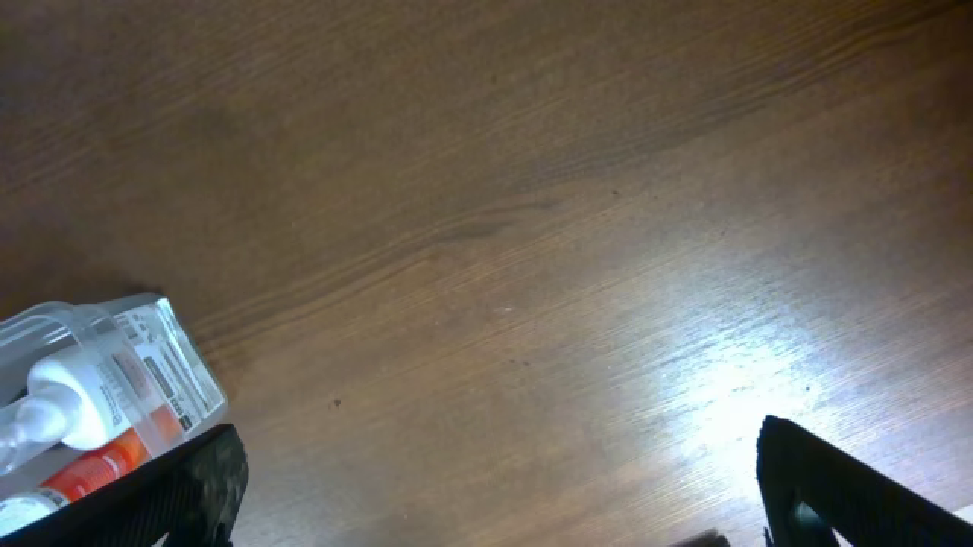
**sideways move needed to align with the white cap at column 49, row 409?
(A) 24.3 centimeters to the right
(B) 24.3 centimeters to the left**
B

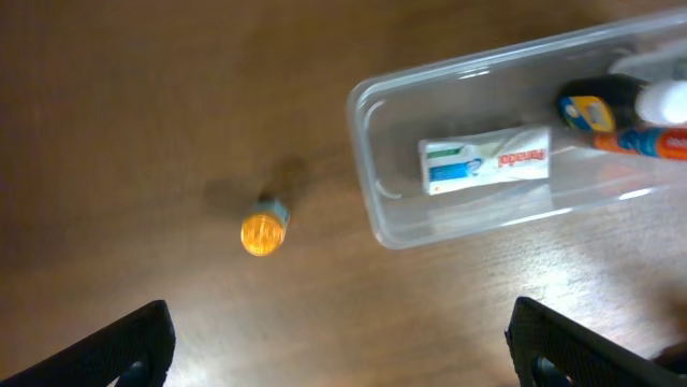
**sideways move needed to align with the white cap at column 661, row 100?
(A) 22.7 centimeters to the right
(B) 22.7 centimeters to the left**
A

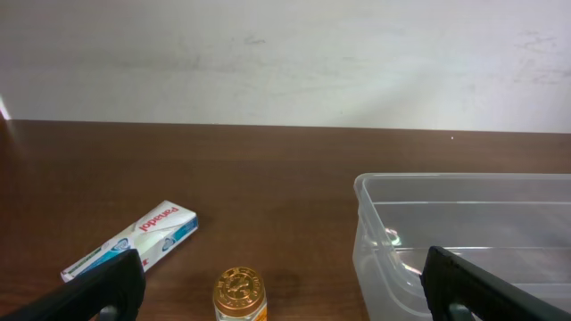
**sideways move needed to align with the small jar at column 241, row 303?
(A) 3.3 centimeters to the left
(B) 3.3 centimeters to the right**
A

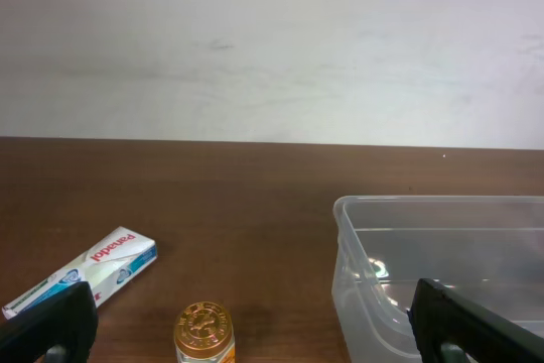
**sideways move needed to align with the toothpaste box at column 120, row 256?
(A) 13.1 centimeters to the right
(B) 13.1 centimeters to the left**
B

